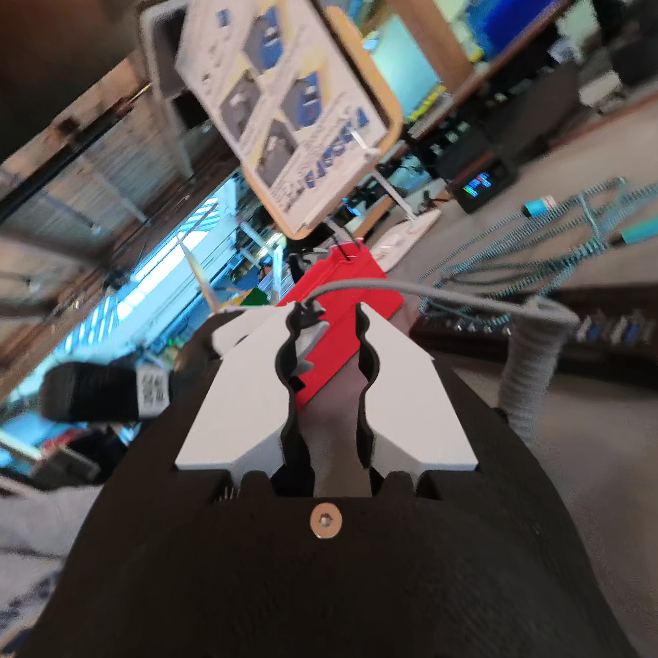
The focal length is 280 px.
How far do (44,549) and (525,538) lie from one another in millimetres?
408

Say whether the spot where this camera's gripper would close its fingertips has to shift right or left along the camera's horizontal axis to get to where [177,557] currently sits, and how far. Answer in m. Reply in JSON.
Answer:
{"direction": "left", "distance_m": 0.025}

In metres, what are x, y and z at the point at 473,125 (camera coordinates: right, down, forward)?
(0.201, -0.283, 0.385)

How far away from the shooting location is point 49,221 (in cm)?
373.8

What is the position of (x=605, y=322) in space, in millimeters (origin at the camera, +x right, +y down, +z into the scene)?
(135, -3, 135)

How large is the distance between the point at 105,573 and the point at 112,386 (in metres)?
0.182

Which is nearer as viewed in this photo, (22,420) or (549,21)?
(549,21)

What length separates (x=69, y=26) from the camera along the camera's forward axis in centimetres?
162.5

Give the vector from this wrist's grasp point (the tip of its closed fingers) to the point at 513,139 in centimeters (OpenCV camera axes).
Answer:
(29.5, -28.8, 28.7)

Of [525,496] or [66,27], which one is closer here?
[525,496]

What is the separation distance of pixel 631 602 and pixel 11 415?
301.50 inches

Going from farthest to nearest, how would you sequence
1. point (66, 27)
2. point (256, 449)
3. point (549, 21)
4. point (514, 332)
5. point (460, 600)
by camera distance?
point (66, 27) → point (549, 21) → point (514, 332) → point (256, 449) → point (460, 600)

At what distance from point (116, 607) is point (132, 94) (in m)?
4.339

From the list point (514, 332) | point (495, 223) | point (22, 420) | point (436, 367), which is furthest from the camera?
point (22, 420)

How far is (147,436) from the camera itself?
0.069m

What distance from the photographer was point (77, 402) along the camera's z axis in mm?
168

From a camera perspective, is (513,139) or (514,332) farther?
(513,139)

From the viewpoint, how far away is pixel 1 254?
11.359 ft

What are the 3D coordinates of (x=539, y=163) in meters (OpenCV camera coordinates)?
(0.272, -0.213, 0.356)

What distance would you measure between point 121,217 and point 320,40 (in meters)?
6.038

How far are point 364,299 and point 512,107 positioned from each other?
1.363ft

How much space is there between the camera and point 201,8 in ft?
1.696

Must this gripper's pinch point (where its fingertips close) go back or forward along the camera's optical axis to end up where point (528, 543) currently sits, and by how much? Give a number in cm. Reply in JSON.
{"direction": "back", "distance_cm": 10.3}

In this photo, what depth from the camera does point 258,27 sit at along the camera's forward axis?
0.483 meters

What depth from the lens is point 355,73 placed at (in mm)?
442

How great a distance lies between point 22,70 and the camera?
1560 mm

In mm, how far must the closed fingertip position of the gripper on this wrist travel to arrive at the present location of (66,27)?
2763
